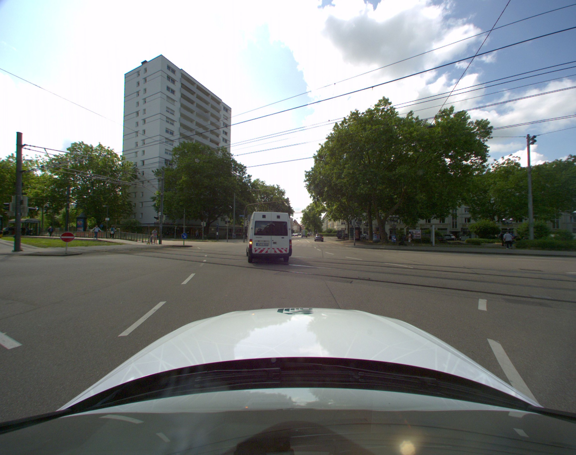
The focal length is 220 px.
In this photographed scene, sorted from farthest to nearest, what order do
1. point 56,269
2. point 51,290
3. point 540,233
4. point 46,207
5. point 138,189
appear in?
point 138,189
point 46,207
point 540,233
point 56,269
point 51,290

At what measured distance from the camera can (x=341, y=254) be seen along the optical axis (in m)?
14.4

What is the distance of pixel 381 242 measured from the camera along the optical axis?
30.4 metres

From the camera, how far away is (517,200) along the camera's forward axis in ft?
131

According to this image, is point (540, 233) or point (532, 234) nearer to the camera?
point (532, 234)

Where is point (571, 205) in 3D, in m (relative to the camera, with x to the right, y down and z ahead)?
(61.44, -4.50, 47.33)

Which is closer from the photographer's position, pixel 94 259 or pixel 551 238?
pixel 94 259

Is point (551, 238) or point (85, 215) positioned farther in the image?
point (85, 215)

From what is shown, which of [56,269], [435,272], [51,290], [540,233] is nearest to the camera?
[51,290]

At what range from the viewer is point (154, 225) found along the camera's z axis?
2022 inches

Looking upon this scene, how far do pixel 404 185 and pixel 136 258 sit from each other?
103 ft

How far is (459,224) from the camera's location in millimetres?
66298

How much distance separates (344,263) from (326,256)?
306 cm

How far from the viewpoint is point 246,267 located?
8654 millimetres

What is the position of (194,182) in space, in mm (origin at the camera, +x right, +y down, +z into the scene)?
(-19168, -8405, 42372)

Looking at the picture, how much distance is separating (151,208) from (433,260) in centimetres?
6131

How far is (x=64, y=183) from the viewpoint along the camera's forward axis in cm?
4802

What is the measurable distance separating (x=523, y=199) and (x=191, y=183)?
62460 millimetres

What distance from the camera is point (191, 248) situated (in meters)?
18.7

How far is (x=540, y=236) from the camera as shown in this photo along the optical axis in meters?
25.5

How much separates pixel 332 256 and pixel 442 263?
532 cm

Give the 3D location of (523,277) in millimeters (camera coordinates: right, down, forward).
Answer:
(7472, 1639, 6974)

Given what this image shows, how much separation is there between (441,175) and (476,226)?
2094cm
